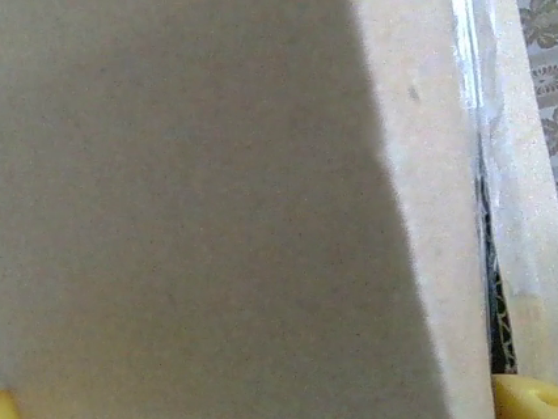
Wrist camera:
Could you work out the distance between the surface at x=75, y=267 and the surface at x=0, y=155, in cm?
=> My estimate is 2.1 cm.
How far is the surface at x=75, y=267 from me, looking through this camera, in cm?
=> Approximately 7.1 cm.
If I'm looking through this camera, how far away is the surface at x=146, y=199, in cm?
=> Close to 6.1 cm.
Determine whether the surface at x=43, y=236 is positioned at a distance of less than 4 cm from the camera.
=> no
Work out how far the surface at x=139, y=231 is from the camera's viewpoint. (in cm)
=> I'd say 6.3 cm.
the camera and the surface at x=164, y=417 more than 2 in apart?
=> yes
